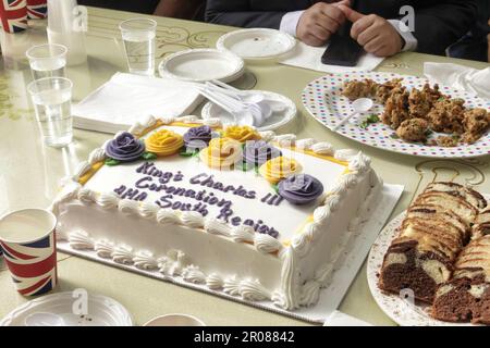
Pick the nearer of the clear plastic tumbler located at [53, 109] and the paper cup located at [175, 321].

the paper cup

Let me check the distance from the white paper plate located at [394, 300] to the clear plastic tumbler located at [53, 109].

roughly 0.6 meters

Which is the far one, the white paper plate located at [394, 300] or the folded napkin located at [133, 102]?

the folded napkin

